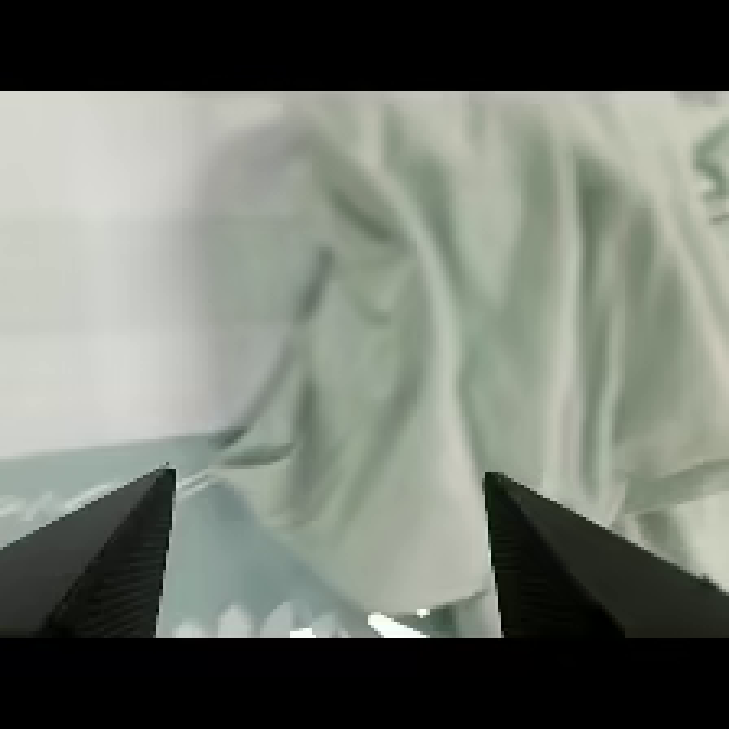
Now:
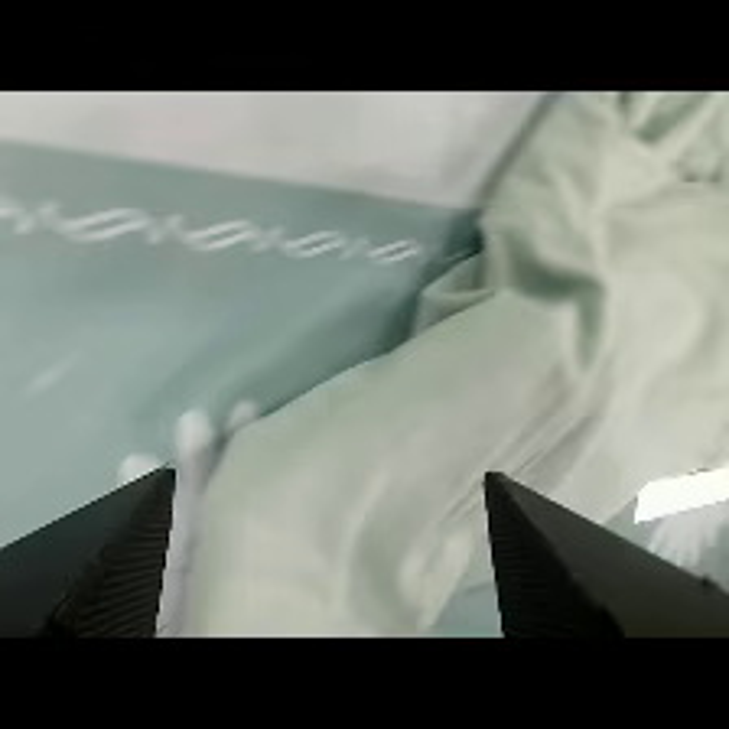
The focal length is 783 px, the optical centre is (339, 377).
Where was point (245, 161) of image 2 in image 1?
[200, 422]
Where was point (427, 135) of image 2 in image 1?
[374, 353]
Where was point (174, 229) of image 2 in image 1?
hidden
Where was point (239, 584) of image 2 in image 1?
out of view
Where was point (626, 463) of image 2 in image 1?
hidden
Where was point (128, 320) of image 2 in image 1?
hidden
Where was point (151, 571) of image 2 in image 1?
on the gripper
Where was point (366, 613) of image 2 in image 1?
out of view
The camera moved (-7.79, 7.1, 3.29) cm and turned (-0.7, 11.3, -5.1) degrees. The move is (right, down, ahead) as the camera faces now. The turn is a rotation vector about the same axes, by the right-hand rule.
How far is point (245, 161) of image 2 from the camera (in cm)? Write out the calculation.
Match in image 1: (200, 422)
Lens distortion: small
Corrected for the turn = (200, 422) rotated by (0.7, -11.3, 5.1) degrees = (30, 394)
Parallax in y = 394 - 161 = 233 px
Pixels from centre = 394 - 377 = 17 px
Depth = (focal length * move down - pixels from centre * move ahead) / parallax = (783 * 7.1 - 17 * 3.29) / 233 = (5559.3 - 55.93) / 233 = 5503.37 / 233 = 23.6 cm
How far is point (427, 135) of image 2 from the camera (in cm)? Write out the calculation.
Match in image 1: (374, 353)
Lens distortion: small
Corrected for the turn = (374, 353) rotated by (0.7, -11.3, 5.1) degrees = (221, 339)
Parallax in x = 221 - 427 = -206 px
Pixels from centre = 221 - 339 = -118 px
Depth = (focal length * move right - pixels from centre * move ahead) / parallax = (783 * (-7.79) - (-118) * 3.29) / (-206) = (-6099.57 - (-388.22)) / (-206) = -5711.35 / (-206) = 27.7 cm
